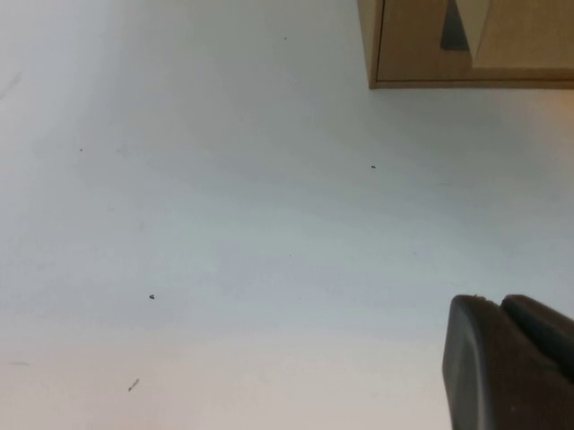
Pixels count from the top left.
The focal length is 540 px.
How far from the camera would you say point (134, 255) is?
30.5 centimetres
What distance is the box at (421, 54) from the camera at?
42.0 centimetres
